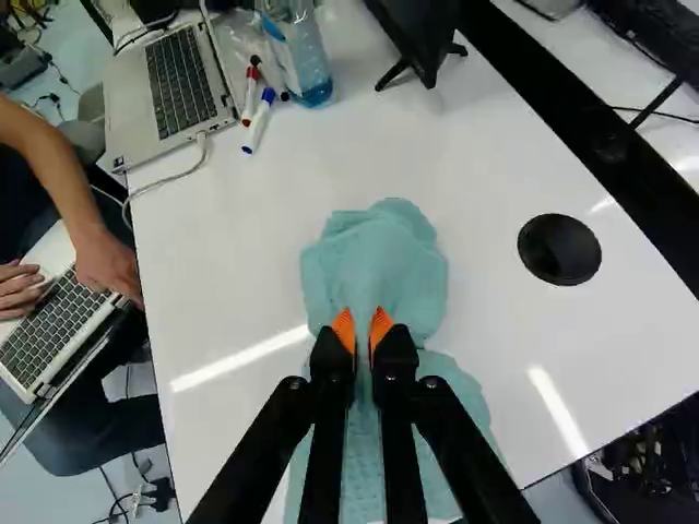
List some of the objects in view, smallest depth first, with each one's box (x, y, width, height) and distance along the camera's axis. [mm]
clear plastic bottle: [257, 0, 76, 107], 311 mm
white cable: [121, 132, 88, 98], 401 mm
blue marker: [241, 87, 35, 67], 403 mm
red marker: [241, 64, 19, 63], 431 mm
silver laptop: [104, 0, 131, 172], 445 mm

